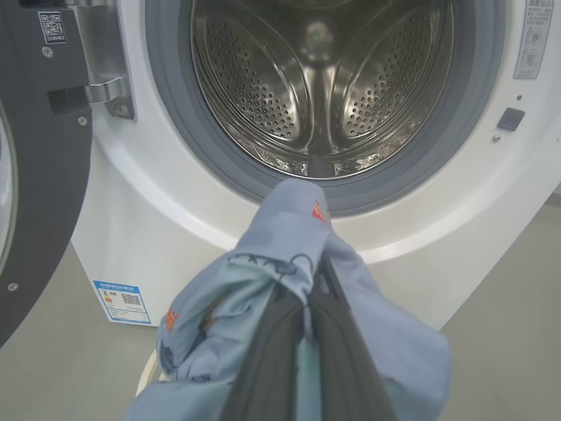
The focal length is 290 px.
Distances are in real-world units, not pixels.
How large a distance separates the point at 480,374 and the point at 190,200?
23.83 inches

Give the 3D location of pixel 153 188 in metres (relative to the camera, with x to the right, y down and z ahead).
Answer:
(-0.140, -0.025, 0.340)

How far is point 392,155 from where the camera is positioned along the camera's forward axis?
0.327 meters

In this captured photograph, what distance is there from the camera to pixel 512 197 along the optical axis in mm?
301

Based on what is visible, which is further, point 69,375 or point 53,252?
point 69,375

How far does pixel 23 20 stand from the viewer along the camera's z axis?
18.9 centimetres

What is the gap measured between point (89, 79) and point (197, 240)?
0.657 feet

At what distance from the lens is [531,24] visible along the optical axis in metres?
0.211

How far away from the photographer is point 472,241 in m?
0.348

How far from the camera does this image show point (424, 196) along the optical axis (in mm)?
331

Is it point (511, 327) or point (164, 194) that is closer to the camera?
point (164, 194)

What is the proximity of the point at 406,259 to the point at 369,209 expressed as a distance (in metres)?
0.094

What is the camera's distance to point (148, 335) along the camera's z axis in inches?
20.79

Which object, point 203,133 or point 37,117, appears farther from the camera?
point 203,133

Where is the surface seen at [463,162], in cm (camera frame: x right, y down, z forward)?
(20.4, -5.4, 29.8)

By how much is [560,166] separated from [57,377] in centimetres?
73.3

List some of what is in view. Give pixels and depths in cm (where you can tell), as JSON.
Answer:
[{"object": "garment", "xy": [286, 246]}, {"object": "washing machine door", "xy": [52, 193], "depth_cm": 24.3}]

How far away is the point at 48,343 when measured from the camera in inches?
19.75
